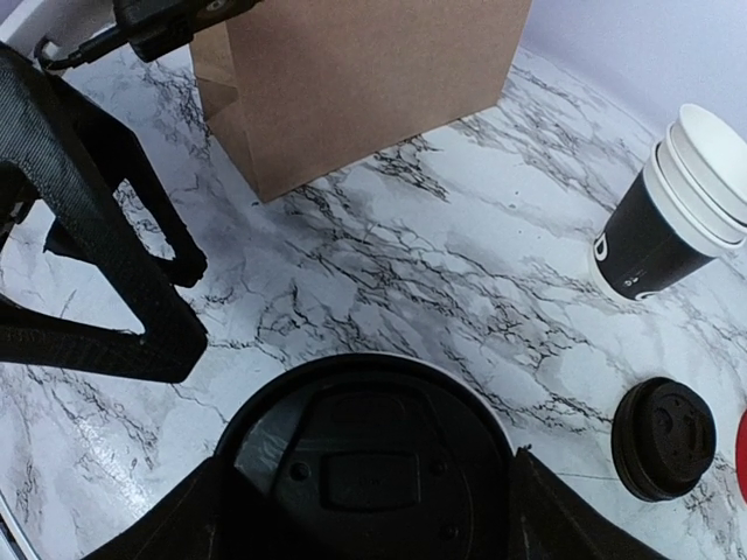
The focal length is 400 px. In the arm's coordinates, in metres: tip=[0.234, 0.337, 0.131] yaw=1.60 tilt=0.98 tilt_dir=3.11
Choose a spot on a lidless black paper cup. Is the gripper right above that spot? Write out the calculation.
Lidless black paper cup: at (651, 242)
Spot straight below the gripper: (368, 480)
Gap right in the picture: about 0.189 m
Gap up in the picture: about 0.121 m
Picture right, in the arm's axes = (cos(yaw), sin(yaw)) = (cos(1.60), sin(1.60)) = (-0.029, 1.000)
Picture up, in the arm's axes = (-sin(yaw), cos(yaw)) = (-1.000, -0.029)
Move = gap right * picture right + gap up * picture up = 0.189 * (-0.029, 1.000) + 0.121 * (-1.000, -0.029) = (-0.126, 0.185) m
Goal = tip + move = (0.234, 0.337) + (-0.126, 0.185) = (0.108, 0.522) m
Length of the move = sqrt((-0.126)^2 + 0.185^2) = 0.224 m
Lined up (within 0.02 m)? 0.224 >= 0.02, so no
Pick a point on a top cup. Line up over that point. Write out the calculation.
Top cup: at (702, 128)
Spot straight below the gripper: (368, 480)
Gap right in the picture: about 0.203 m
Gap up in the picture: about 0.157 m
Picture right, in the arm's axes = (cos(yaw), sin(yaw)) = (cos(1.60), sin(1.60)) = (-0.029, 1.000)
Picture up, in the arm's axes = (-sin(yaw), cos(yaw)) = (-1.000, -0.029)
Move = gap right * picture right + gap up * picture up = 0.203 * (-0.029, 1.000) + 0.157 * (-1.000, -0.029) = (-0.163, 0.198) m
Goal = tip + move = (0.234, 0.337) + (-0.163, 0.198) = (0.071, 0.535) m
Length of the move = sqrt((-0.163)^2 + 0.198^2) = 0.256 m
Lined up before moving (within 0.02 m)? 0.256 >= 0.02, so no
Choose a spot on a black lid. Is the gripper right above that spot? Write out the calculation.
Black lid: at (662, 428)
Spot straight below the gripper: (368, 480)
Gap right in the picture: about 0.200 m
Gap up in the picture: about 0.009 m
Picture right, in the arm's axes = (cos(yaw), sin(yaw)) = (cos(1.60), sin(1.60)) = (-0.029, 1.000)
Picture up, in the arm's axes = (-sin(yaw), cos(yaw)) = (-1.000, -0.029)
Move = gap right * picture right + gap up * picture up = 0.200 * (-0.029, 1.000) + 0.009 * (-1.000, -0.029) = (-0.015, 0.200) m
Goal = tip + move = (0.234, 0.337) + (-0.015, 0.200) = (0.219, 0.537) m
Length of the move = sqrt((-0.015)^2 + 0.200^2) = 0.201 m
Lined up (within 0.02 m)? 0.201 >= 0.02, so no
